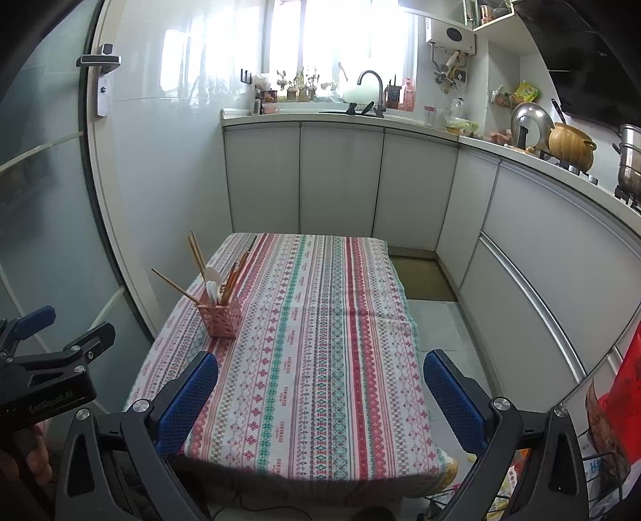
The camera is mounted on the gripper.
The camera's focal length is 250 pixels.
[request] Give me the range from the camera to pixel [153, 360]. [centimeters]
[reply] approx. 44.0 centimeters
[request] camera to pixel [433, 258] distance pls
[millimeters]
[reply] approx. 1446 millimeters
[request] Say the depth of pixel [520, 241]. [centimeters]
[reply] approx. 62.6 centimeters
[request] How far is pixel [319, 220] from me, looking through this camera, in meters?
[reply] approx. 1.332 meters
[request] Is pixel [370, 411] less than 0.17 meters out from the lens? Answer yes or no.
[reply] no
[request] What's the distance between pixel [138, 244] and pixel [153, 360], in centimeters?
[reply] approx. 39.5 centimeters
